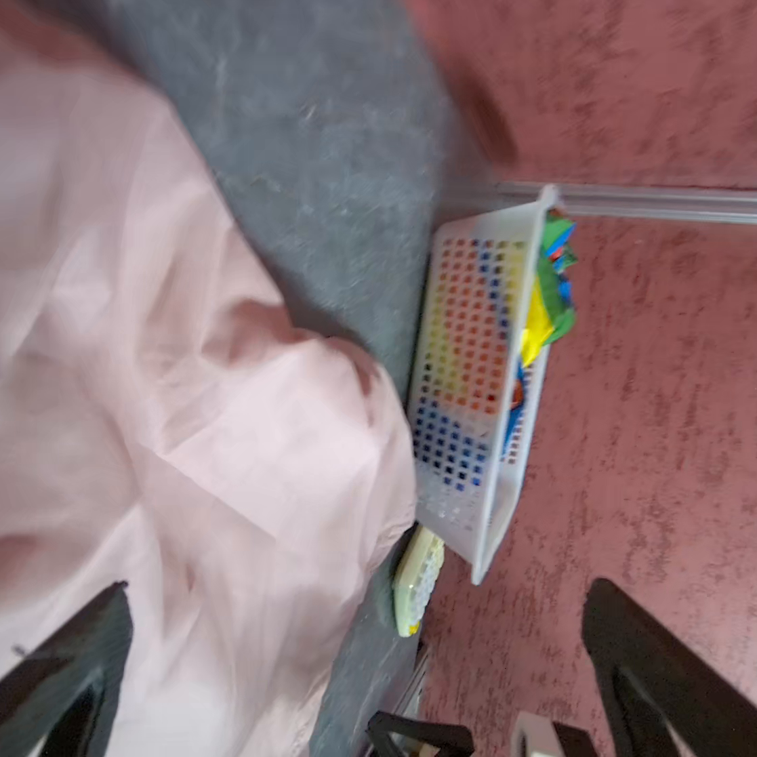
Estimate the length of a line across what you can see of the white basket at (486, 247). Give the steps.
True size ~ 29.9 cm
Edges: (451, 548), (504, 209)
Size in pixels = sqrt((504 - 451)**2 + (548 - 209)**2) = 343 px
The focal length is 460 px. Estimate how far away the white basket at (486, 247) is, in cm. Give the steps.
Depth = focal length * true size / size in pixels = 460 * 29.9 / 343 = 40.1 cm
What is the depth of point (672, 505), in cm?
64.1
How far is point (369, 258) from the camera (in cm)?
34.9
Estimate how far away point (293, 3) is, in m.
0.229
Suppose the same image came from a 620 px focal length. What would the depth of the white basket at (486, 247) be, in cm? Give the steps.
Depth = focal length * true size / size in pixels = 620 * 29.9 / 343 = 54.0 cm
